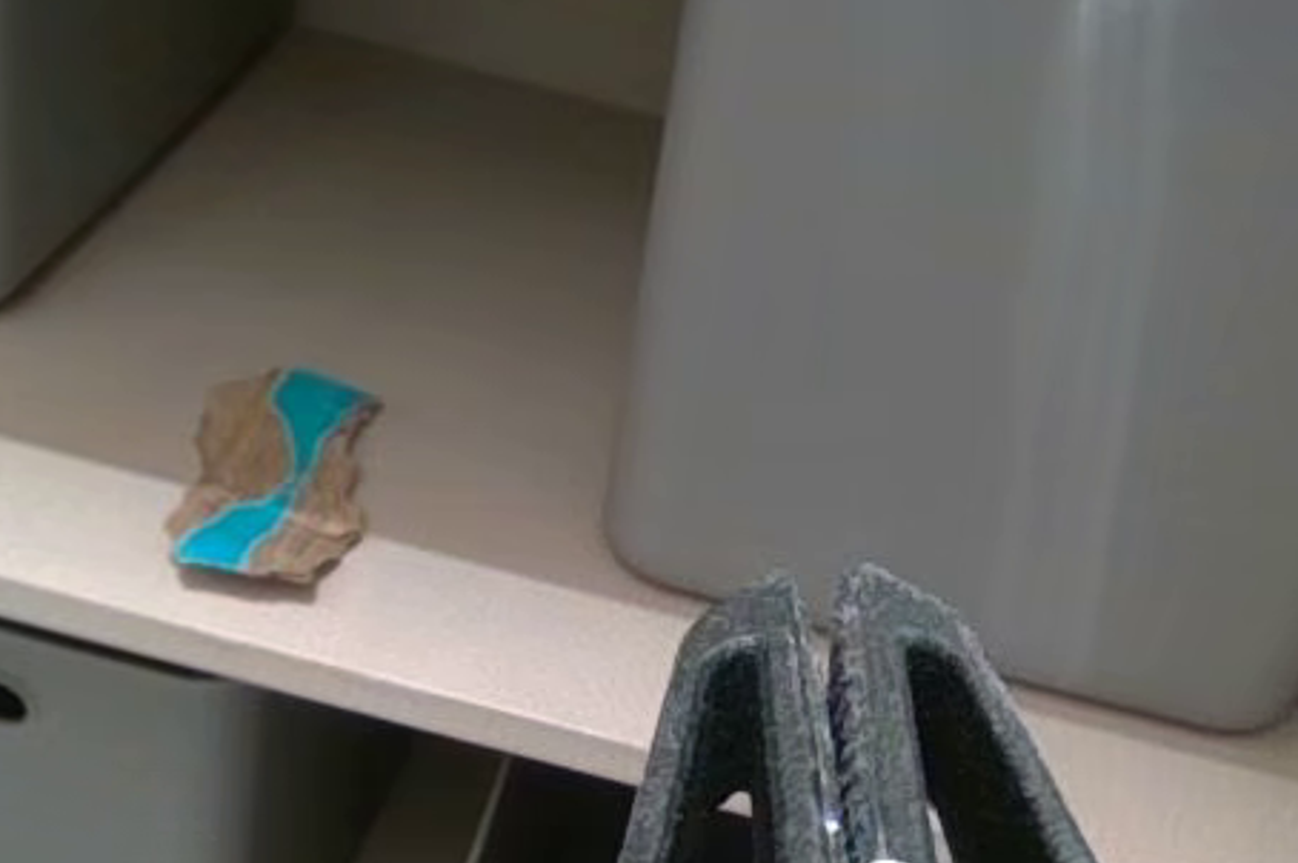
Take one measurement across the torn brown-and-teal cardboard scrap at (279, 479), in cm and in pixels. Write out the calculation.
Actual span ~ 5.4 cm
Endpoints: (196, 470), (361, 489)
Span in the image = sqrt((361 - 196)**2 + (489 - 470)**2) = 166 px
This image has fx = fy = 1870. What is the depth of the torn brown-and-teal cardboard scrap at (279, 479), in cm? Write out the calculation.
Distance from the camera = focal length * actual span / span in the image = 1870 * 5.4 / 166 = 60.8 cm
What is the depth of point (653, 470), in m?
0.576
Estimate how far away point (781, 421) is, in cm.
54.8
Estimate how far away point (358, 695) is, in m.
0.559
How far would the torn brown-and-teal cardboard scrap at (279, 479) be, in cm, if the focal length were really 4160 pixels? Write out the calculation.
Distance from the camera = focal length * actual span / span in the image = 4160 * 5.4 / 166 = 135.3 cm
